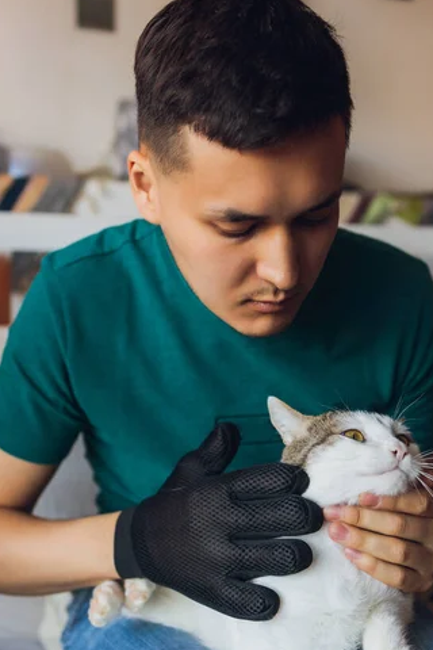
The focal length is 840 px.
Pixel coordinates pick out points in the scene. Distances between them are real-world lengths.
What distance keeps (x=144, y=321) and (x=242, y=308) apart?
0.17 metres

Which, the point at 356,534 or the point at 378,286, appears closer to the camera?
the point at 356,534

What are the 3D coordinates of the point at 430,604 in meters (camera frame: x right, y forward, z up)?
(0.30, 1.16, -0.39)

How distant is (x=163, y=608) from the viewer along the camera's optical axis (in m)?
0.95

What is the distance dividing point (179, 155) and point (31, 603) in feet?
2.40

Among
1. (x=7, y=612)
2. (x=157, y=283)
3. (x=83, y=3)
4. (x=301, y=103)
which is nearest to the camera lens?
(x=301, y=103)

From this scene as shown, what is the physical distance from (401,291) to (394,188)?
247 cm

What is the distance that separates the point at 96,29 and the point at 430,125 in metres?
1.42

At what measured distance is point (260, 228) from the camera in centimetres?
81

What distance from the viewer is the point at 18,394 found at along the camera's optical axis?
3.23 feet

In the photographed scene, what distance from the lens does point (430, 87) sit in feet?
11.4

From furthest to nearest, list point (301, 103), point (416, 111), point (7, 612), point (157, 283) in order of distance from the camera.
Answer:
1. point (416, 111)
2. point (7, 612)
3. point (157, 283)
4. point (301, 103)

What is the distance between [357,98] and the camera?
11.1 feet

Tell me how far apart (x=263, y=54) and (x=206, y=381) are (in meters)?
0.38

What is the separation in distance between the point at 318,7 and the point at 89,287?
257 centimetres

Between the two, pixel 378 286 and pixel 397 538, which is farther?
pixel 378 286

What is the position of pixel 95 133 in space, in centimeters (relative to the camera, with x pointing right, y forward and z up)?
(-43, 299, 67)

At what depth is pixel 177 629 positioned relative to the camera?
3.09ft

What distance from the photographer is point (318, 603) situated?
31.3 inches

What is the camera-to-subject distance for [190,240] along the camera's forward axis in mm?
838

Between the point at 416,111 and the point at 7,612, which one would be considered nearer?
the point at 7,612

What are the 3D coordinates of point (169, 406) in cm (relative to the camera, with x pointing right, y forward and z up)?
(-5, 98, -10)

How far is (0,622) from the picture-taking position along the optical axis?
46.9 inches
